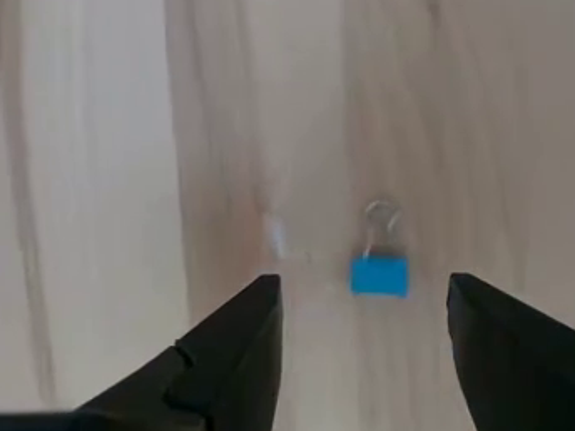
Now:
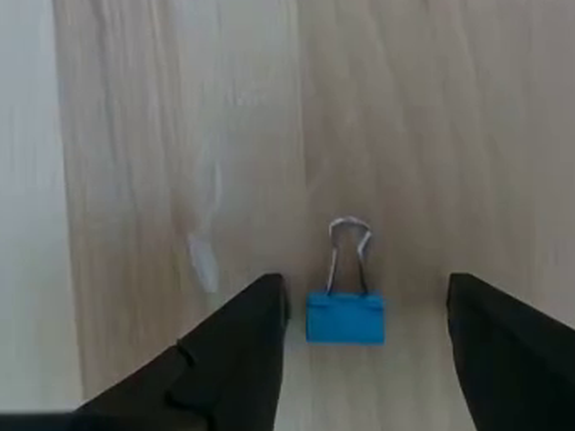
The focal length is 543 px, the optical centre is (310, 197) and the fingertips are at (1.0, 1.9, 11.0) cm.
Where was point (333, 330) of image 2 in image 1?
[371, 285]
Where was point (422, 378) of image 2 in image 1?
[437, 322]
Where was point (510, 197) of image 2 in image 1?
[507, 185]
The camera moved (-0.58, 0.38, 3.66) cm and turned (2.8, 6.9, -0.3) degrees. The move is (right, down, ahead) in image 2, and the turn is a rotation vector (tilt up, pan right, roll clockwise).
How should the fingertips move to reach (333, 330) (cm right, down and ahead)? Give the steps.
In image 1: (371, 285)
Lens distortion: small
With the camera's turn undone = (371, 285) rotated by (-2.8, -6.9, 0.3) degrees = (305, 312)
Shift in x = 305 - 333 = -28 px
Pixels from centre = 305 - 310 = -5 px
Depth = (focal length · move right - pixels from centre · move ahead) / shift = (543 · (-0.58) - (-5) · 3.66) / (-28) = (-314.94 - (-18.3)) / (-28) = -296.64 / (-28) = 10.6 cm
Right of the camera = (x - centre x) · depth / focal length = (333 - 310) · 10.6 / 543 = 0.4 cm
Down from the camera = (y - centre y) · depth / focal length = (330 - 197) · 10.6 / 543 = 2.6 cm
From the fingertips = (right, down, depth) - fingertips = (0.4, 2.6, 10.6) - (1.0, 1.9, 11.0) = (-0.6, 0.7, -0.4) cm
Between the fingers? yes
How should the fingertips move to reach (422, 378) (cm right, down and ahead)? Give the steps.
In image 1: (437, 322)
Lens distortion: small
With the camera's turn undone = (437, 322) rotated by (-2.8, -6.9, 0.3) degrees = (370, 348)
Shift in x = 370 - 422 = -52 px
Pixels from centre = 370 - 310 = 60 px
Depth = (focal length · move right - pixels from centre · move ahead) / shift = (543 · (-0.58) - 60 · 3.66) / (-52) = (-314.94 - 219.6) / (-52) = -534.54 / (-52) = 10.3 cm
Right of the camera = (x - centre x) · depth / focal length = (422 - 310) · 10.3 / 543 = 2.1 cm
Down from the camera = (y - centre y) · depth / focal length = (378 - 197) · 10.3 / 543 = 3.4 cm
From the fingertips = (right, down, depth) - fingertips = (2.1, 3.4, 10.3) - (1.0, 1.9, 11.0) = (1.1, 1.5, -0.7) cm
Between the fingers? maybe
